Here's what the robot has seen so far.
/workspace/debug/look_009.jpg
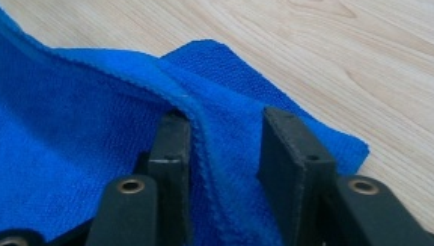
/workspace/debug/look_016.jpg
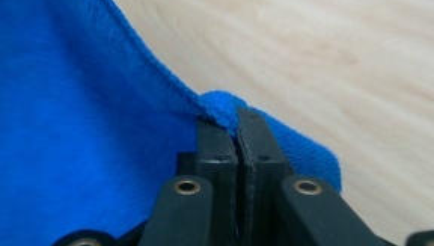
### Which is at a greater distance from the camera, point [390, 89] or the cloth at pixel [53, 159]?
Point [390, 89] lies farther out.

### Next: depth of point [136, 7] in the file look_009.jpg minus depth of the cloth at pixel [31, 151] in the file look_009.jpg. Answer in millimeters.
Point [136, 7] in the file look_009.jpg is 72 millimeters farther back.

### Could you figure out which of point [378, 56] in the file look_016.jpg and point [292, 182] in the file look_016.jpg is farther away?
Point [378, 56] in the file look_016.jpg, by depth.

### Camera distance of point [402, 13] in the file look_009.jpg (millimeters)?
Point [402, 13] in the file look_009.jpg sits about 226 millimeters away.

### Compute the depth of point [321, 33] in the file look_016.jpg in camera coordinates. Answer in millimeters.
Roughly 291 millimeters.

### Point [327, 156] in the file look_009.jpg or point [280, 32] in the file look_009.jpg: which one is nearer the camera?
Looks like point [327, 156] in the file look_009.jpg.

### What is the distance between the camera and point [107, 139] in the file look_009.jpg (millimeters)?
Looks like 139 millimeters.

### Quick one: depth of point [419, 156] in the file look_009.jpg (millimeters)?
Roughly 166 millimeters from the viewpoint.

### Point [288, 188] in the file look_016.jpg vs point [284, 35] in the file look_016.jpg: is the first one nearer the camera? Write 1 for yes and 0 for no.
1

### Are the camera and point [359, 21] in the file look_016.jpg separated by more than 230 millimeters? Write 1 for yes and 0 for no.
1

